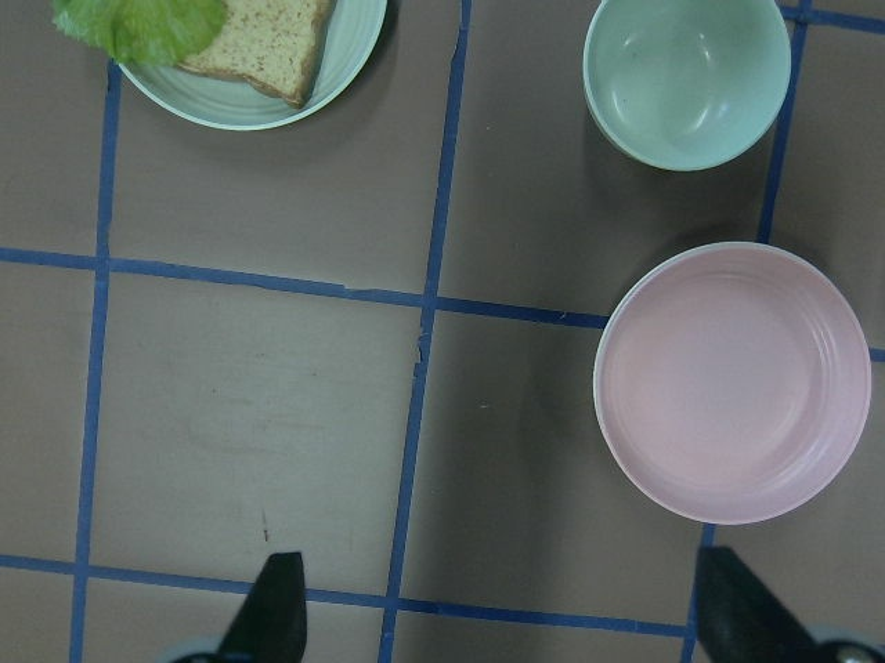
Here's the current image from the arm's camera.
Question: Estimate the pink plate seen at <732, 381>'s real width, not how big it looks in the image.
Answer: 20.0 cm.

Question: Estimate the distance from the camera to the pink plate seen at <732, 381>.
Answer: 48.8 cm.

